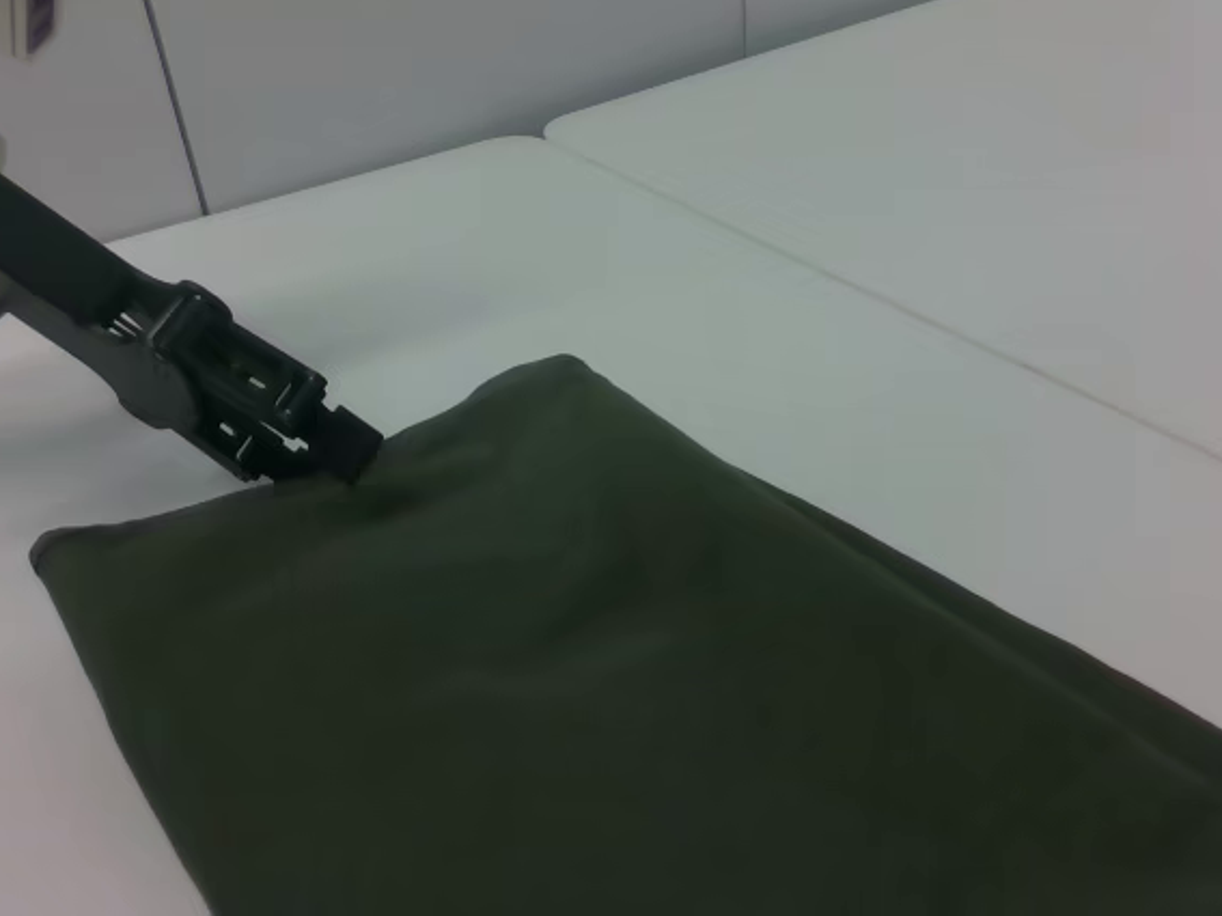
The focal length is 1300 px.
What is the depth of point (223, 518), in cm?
46.6
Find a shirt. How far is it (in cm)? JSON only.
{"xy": [615, 682], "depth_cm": 36.9}
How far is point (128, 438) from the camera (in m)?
0.53
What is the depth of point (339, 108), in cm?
76.6
